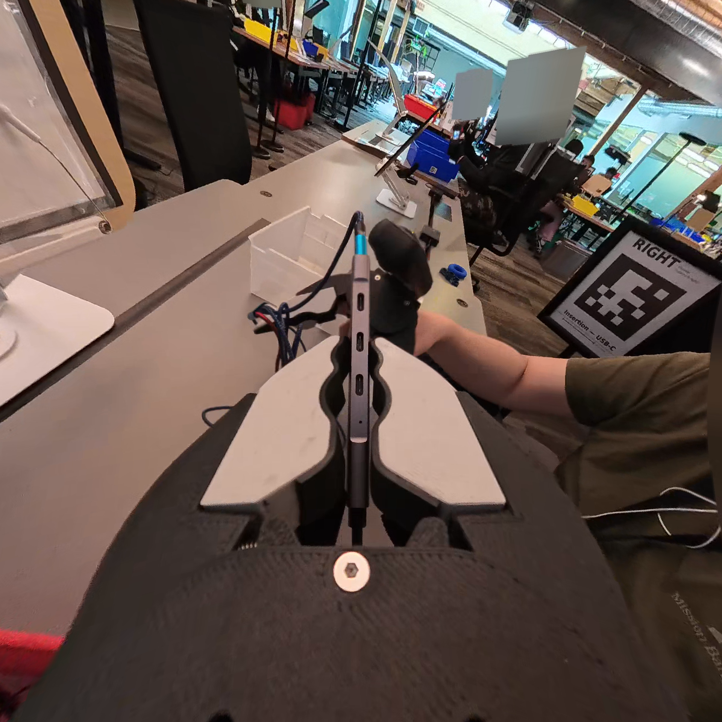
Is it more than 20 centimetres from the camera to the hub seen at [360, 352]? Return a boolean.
False

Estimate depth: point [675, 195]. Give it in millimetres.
Relative to the camera, point [675, 195] sits at a depth of 4906 millimetres.

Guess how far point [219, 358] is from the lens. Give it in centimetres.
From where the picture was taken, point [219, 358] is about 40.8 centimetres away.

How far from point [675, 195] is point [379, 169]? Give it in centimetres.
The estimated distance from point [675, 195] to point [379, 169] is 666.4 centimetres.

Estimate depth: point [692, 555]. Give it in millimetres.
The distance from the camera to point [692, 555] is 307 millimetres.

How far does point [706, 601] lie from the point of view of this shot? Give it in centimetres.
Point [706, 601] has a depth from the camera of 28.1 centimetres.

